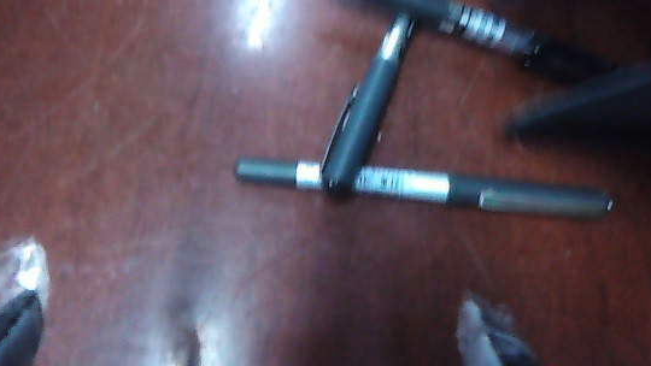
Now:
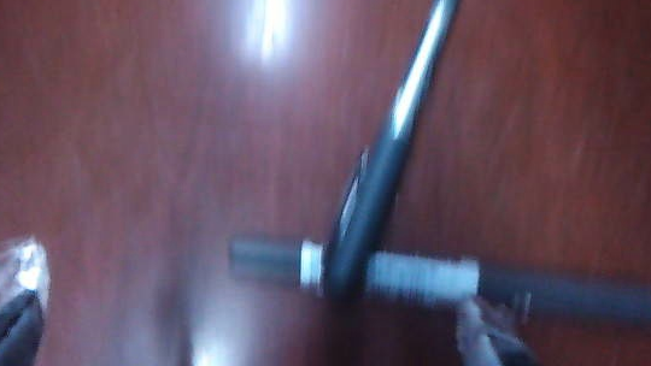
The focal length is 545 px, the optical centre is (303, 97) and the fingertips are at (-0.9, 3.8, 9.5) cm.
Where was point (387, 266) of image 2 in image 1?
[375, 173]
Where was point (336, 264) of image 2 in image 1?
[333, 163]
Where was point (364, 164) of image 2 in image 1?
[356, 93]
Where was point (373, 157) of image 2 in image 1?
[364, 83]
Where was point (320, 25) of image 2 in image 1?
out of view
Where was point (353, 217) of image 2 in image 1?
[348, 129]
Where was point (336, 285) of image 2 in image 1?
[332, 178]
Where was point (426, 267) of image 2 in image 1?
[408, 173]
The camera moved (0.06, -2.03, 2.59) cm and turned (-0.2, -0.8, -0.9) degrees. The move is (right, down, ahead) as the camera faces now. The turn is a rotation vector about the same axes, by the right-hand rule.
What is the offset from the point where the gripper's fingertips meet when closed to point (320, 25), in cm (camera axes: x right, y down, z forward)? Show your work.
In image 1: out of view, so can't triangulate
Depth ≈ 22.1 cm
Right of the camera = (x − centre x) × depth / focal length = (320 − 303) × 22.1 / 545 = 0.7 cm
Down from the camera = (y − centre y) × depth / focal length = (25 − 97) × 22.1 / 545 = -2.9 cm
From the fingertips = (right, down, depth) − fingertips = (0.7, -2.9, 22.1) − (-0.9, 3.8, 9.5) = (1.6, -6.7, 12.6) cm
Would the fingertips close on that exact spot? no
